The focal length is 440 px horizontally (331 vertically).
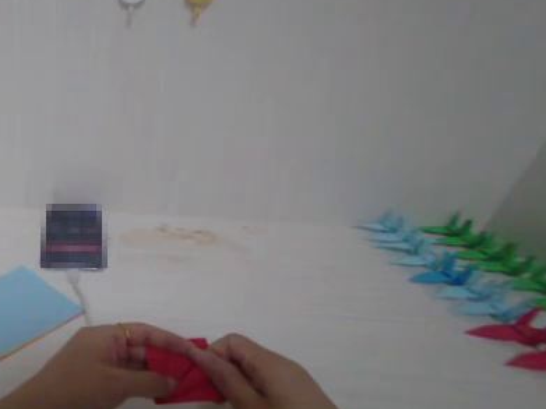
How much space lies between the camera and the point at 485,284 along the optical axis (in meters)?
0.643

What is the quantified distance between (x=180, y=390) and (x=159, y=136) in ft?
1.226

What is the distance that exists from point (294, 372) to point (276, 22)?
0.444 m

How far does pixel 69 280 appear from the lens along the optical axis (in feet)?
1.475

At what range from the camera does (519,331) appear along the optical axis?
1.908ft

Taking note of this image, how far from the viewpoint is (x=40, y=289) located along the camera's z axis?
0.422m

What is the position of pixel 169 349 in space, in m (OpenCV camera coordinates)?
(-0.069, 0.137, 0.328)

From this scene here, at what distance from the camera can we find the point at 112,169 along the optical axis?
0.570 meters

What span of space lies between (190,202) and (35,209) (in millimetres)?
220

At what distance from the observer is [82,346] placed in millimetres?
278

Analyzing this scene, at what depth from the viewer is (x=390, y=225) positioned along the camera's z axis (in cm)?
73.9

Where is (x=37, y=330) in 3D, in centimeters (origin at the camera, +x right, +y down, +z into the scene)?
(-20.0, 16.0, 37.3)

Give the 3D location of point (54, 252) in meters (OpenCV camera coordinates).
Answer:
(-0.237, 0.084, 0.481)

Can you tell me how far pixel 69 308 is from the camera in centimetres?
41.2

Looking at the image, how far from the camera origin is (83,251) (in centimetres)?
50.2
